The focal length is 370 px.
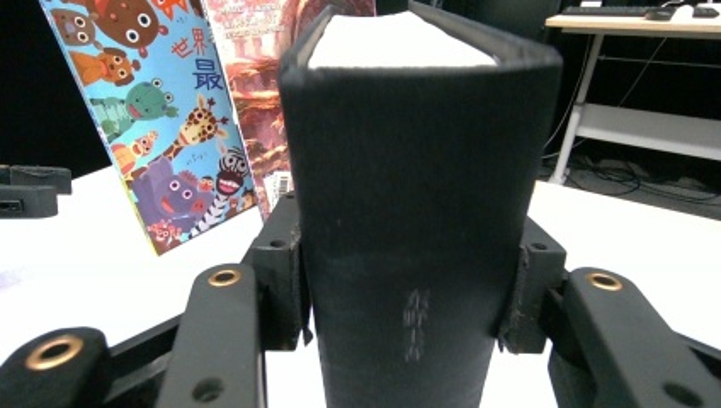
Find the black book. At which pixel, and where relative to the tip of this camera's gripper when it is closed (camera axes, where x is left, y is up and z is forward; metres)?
(408, 170), offset (0.001, 0.012, -0.056)

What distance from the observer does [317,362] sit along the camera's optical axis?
0.250m

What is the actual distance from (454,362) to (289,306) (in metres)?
0.037

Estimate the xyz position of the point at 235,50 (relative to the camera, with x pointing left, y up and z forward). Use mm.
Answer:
(99, 123, 295)

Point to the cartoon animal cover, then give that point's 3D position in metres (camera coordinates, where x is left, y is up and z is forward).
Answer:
(160, 128), at (0.174, 0.066, 0.322)

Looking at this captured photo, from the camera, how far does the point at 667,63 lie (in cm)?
146.6

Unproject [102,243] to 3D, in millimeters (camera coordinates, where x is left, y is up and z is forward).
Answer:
(259, -41, 371)

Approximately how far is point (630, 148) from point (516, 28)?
908 mm

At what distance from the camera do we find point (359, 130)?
0.054 metres

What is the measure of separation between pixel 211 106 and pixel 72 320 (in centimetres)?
21.3

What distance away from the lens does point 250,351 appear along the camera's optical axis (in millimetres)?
53

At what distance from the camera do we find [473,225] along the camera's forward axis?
62 millimetres

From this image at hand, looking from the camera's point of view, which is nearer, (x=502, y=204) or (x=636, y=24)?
(x=502, y=204)

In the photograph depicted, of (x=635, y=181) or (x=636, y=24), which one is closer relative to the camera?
(x=636, y=24)

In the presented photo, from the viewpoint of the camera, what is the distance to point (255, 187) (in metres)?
0.337

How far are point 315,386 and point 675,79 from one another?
193.6cm

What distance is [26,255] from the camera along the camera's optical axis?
1.173 feet

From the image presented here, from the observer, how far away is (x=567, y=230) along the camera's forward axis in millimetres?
366

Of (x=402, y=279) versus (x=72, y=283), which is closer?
(x=402, y=279)
